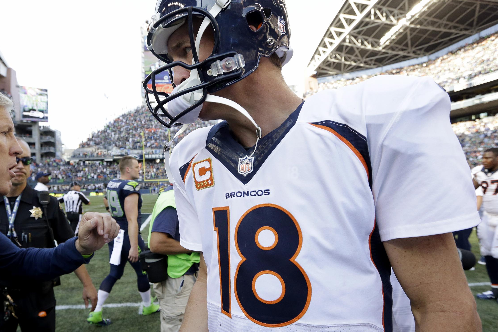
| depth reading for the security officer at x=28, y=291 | 2.62m |
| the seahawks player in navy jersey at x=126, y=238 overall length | 1.93m |
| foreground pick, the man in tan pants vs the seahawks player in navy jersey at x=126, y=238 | the man in tan pants |
